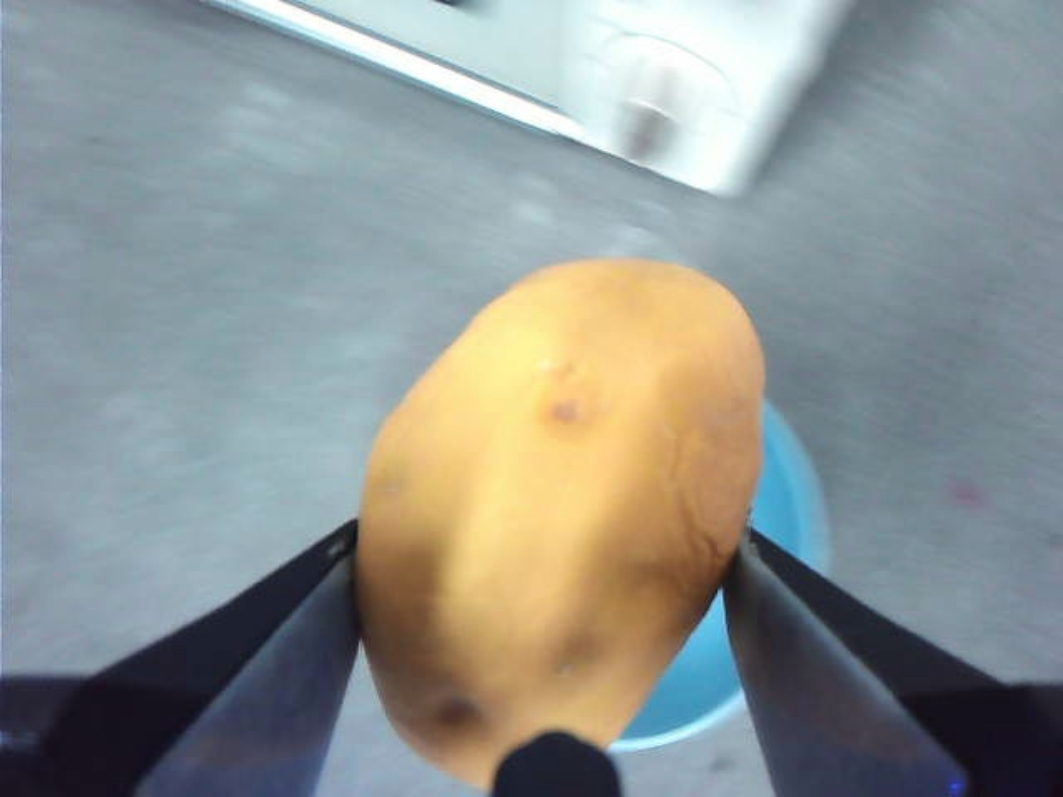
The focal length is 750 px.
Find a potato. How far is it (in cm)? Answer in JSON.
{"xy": [562, 474], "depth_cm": 9.6}
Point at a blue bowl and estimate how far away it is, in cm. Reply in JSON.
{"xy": [673, 714], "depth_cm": 22.0}
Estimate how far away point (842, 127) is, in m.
0.316
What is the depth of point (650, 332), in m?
0.106
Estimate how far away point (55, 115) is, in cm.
32.0
